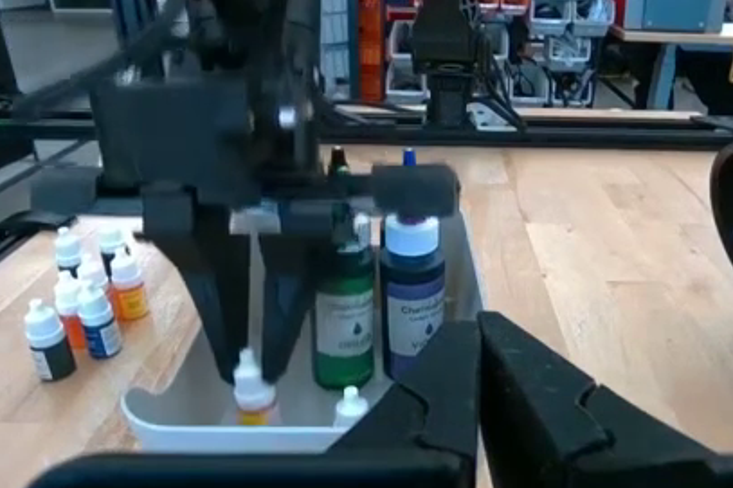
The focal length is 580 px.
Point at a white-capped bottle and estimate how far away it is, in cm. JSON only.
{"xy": [45, 335], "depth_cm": 32.0}
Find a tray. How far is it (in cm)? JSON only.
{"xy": [170, 413], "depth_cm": 24.0}
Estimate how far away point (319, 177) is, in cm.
25.2
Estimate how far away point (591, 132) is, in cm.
72.0
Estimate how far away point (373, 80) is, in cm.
259.8
